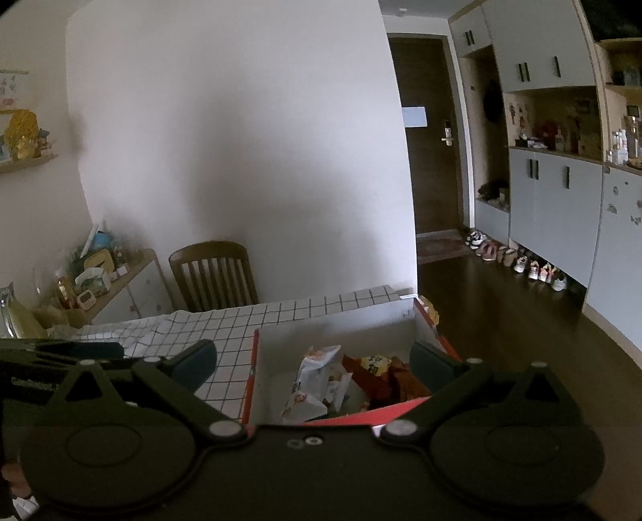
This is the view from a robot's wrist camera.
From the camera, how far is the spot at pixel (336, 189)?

Around 4.2 ft.

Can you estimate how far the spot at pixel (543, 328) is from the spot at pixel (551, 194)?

Around 3.0 ft.

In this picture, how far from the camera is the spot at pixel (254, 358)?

Around 1.4 ft.

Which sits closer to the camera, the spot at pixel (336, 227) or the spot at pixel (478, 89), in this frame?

The spot at pixel (336, 227).

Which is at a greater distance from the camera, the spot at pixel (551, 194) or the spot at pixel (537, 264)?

The spot at pixel (537, 264).

